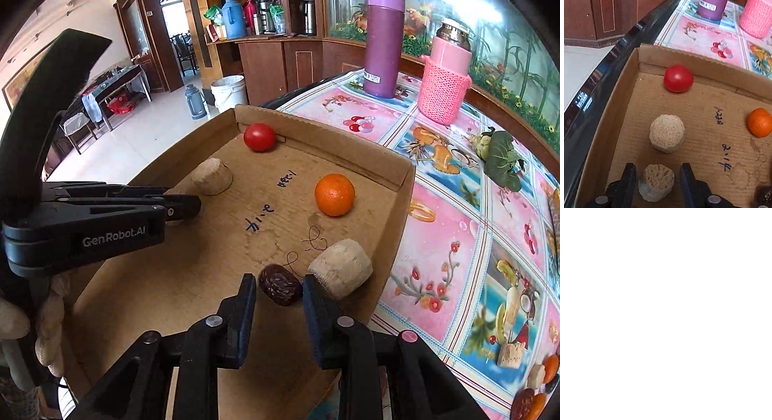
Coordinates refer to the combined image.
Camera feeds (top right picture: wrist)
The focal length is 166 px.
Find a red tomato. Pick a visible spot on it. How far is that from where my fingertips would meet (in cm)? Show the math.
Where the fingertips would meet: pixel (658, 167), depth ≈ 13.1 cm
Red tomato: pixel (678, 78), depth ≈ 16.6 cm
Forward = object depth - fingertip depth = 16.6 - 13.1 = 3.5 cm
Right of the fingertips ≈ 2.1 cm
Down from the fingertips ≈ -8.2 cm
Distance = √(forward² + right² + down²) = √(3.5² + 2.1² + (-8.2)²) = 9.2 cm
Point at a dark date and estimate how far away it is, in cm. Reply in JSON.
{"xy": [768, 196], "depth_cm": 12.3}
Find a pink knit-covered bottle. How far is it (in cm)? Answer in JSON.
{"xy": [764, 8], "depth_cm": 23.3}
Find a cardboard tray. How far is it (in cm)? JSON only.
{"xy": [713, 115], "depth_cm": 17.3}
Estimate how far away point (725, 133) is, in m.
0.163
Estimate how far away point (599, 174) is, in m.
0.117
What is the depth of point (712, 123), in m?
0.168
